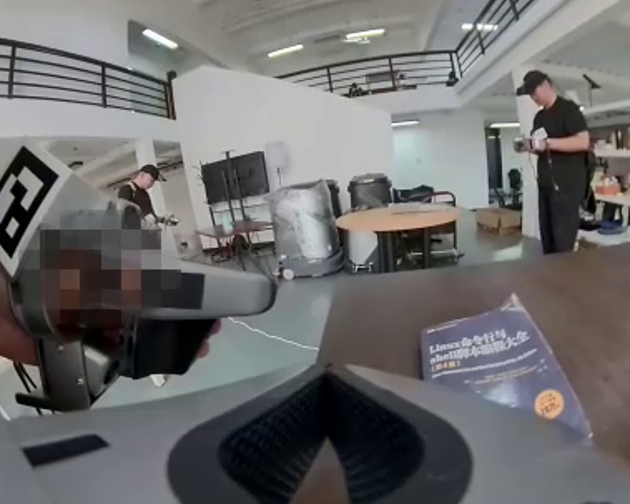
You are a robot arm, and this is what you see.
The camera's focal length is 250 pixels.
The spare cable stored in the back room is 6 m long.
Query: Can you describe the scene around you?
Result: I'm in a large, bright indoor space with white walls and an upper level lined with dark railings. Two people in dark clothes and caps are standing and looking down at things in their hands, near a round wooden table and some large wrapped objects. Close to me is a dark tabletop with something blue lying on it.
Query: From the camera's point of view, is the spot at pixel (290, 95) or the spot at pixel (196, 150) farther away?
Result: spot at pixel (196, 150)
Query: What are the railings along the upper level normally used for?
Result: They keep people from falling off the edge.
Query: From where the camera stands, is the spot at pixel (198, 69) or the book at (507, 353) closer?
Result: book at (507, 353)
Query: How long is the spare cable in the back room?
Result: 6 m
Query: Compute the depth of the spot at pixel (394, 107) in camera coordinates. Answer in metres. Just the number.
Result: 4.58
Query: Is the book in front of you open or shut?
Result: Shut
